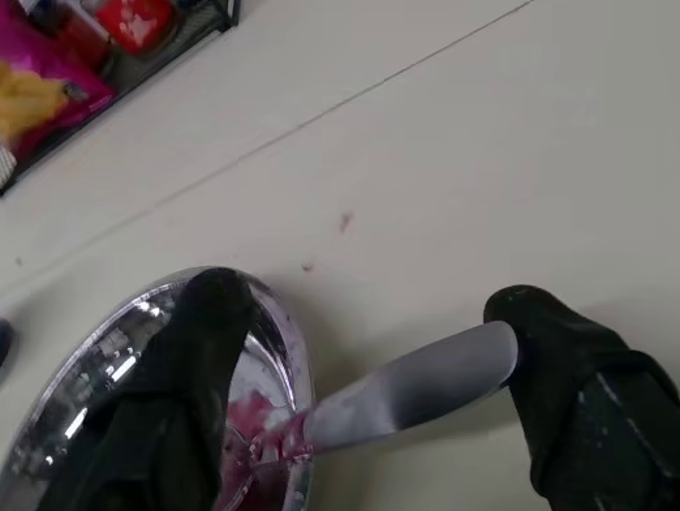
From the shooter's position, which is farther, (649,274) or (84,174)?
(84,174)

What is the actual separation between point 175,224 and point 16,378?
12.3 cm

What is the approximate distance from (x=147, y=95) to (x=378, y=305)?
1.061 ft

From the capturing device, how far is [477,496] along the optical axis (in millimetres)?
113

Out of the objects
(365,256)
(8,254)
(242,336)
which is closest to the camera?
(242,336)

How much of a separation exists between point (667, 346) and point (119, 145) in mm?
366

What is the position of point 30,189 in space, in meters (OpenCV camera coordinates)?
(-0.271, -0.058, 0.439)

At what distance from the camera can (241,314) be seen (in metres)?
0.097

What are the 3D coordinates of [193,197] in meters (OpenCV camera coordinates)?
(-0.077, -0.030, 0.268)

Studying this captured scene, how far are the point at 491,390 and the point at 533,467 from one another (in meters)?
0.015

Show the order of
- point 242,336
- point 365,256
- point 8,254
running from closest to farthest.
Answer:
point 242,336 < point 365,256 < point 8,254

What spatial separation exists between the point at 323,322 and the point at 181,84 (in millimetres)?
272

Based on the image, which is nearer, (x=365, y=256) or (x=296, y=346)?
(x=296, y=346)

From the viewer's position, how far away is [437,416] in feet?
0.276

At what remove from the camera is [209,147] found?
0.289m

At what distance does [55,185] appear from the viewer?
40.7 centimetres

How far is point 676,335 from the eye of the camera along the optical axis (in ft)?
0.364

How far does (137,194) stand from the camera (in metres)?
0.310

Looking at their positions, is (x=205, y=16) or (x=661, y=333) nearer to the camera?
(x=661, y=333)

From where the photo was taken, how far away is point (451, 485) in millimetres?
117

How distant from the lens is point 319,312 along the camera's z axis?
6.77 inches

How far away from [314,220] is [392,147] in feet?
0.134

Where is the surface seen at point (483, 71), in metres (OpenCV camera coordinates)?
(0.053, -0.068, 0.196)
